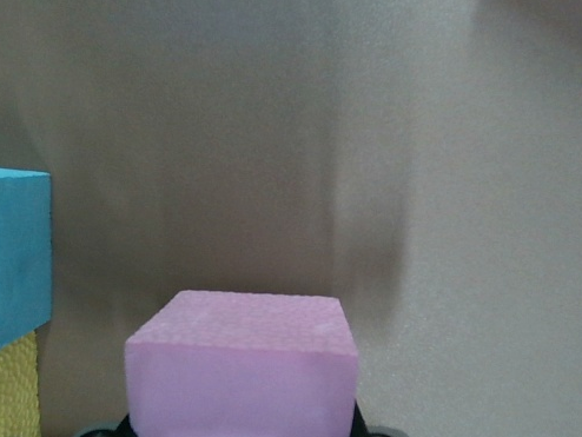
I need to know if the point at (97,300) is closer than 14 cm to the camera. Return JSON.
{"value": false}

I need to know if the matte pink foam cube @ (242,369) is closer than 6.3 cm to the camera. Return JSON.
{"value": false}

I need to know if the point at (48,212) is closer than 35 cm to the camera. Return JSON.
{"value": true}

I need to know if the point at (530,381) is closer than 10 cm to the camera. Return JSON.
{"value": false}

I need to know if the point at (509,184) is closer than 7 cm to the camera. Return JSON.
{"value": false}

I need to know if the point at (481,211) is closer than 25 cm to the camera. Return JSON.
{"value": true}

